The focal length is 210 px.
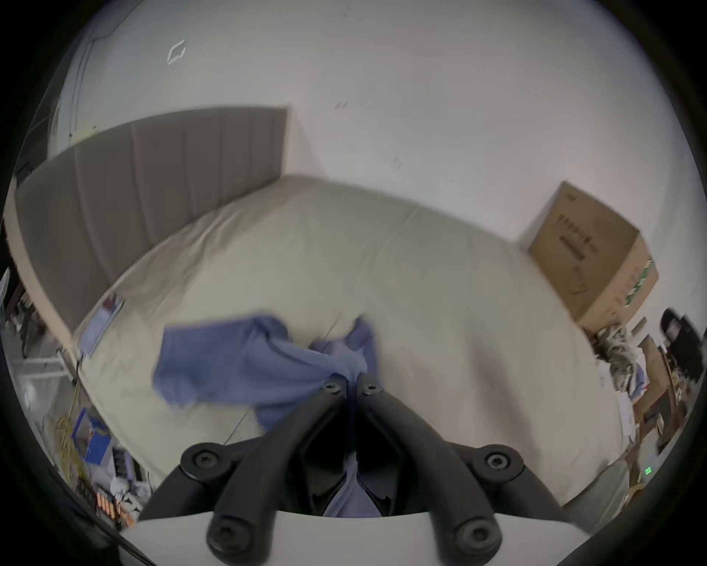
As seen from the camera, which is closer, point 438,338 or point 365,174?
point 438,338

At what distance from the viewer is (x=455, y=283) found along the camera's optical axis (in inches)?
20.44

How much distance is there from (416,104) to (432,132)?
0.498 feet

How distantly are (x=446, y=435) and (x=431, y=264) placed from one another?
435 mm

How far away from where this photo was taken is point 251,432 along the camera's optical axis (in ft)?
0.629

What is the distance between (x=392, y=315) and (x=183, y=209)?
0.645 metres

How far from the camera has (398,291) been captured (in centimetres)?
45.0

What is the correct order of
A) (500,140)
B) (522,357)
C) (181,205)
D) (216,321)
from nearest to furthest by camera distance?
(216,321), (522,357), (181,205), (500,140)

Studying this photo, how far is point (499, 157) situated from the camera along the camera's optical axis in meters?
0.741

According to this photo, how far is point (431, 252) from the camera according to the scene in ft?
2.028

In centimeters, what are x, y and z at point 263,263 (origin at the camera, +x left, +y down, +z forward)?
(20.0, -4.5, 43.4)

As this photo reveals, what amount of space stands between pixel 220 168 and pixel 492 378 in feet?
3.088

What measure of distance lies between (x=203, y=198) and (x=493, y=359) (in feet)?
2.957

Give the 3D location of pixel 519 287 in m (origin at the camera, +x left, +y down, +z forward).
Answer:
(-0.594, 0.014, 0.598)

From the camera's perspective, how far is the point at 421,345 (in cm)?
35.4

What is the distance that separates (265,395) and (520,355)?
523mm

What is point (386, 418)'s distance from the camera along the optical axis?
6.8 centimetres

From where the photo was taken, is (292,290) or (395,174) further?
(395,174)

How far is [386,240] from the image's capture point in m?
0.610

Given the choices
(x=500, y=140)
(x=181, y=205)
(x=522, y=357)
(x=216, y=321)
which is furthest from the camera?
(x=500, y=140)

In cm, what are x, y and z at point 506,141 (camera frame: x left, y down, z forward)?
(-74.1, -69.0, 67.6)

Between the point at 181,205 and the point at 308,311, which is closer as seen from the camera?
the point at 308,311

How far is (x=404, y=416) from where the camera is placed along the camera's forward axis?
0.219 ft
